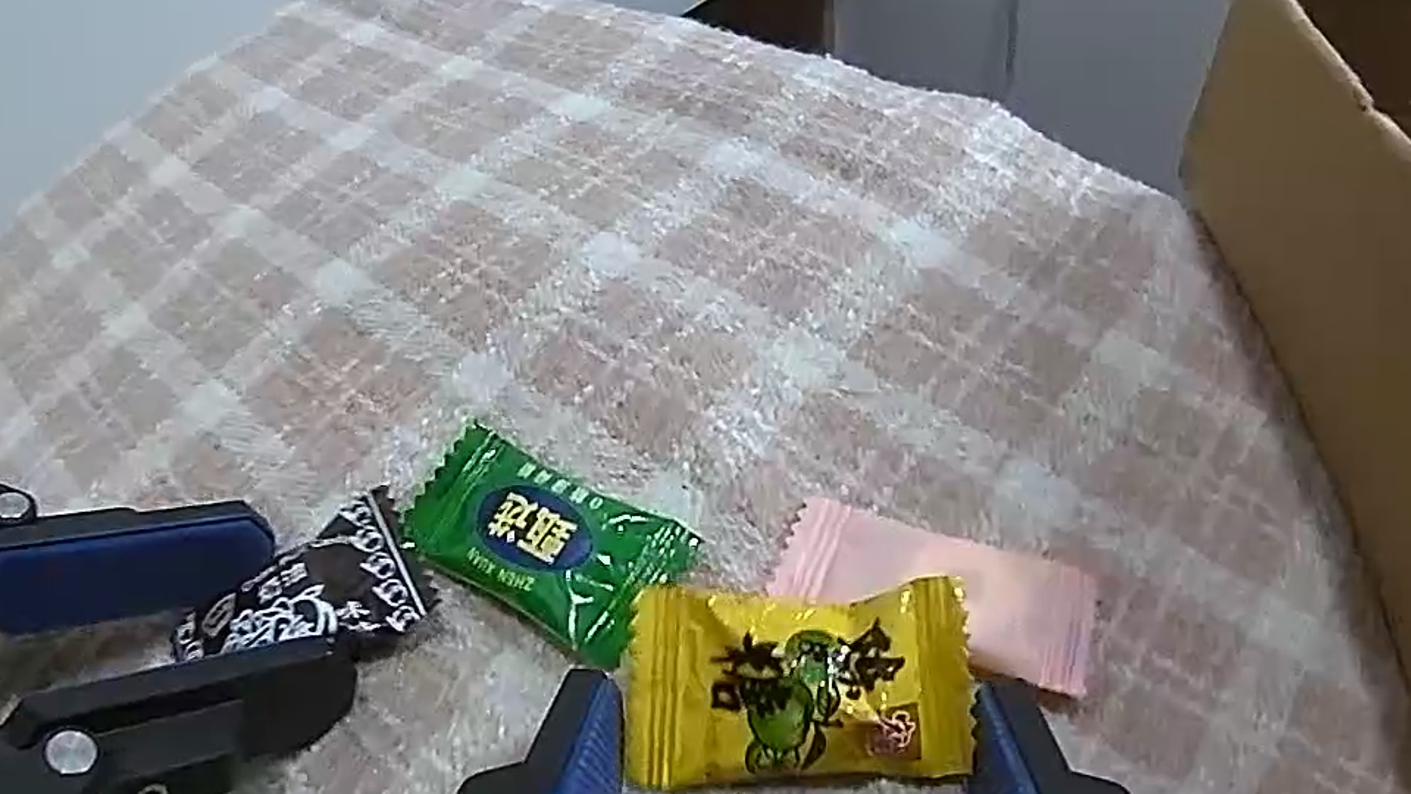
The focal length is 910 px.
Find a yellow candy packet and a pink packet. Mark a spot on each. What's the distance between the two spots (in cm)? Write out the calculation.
Yellow candy packet: at (744, 684), depth: about 11.9 cm
Pink packet: at (1029, 610), depth: about 13.0 cm
Gap in the image plane: about 4.2 cm
Depth gap = 13.0 - 11.9 = 1.1 cm
Total distance = sqrt(gap in the image plane^2 + depth gap^2) = sqrt(4.2^2 + 1.1^2) = 4.3 cm
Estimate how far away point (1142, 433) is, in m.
0.153
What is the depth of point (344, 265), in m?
0.180
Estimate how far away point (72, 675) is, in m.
0.124
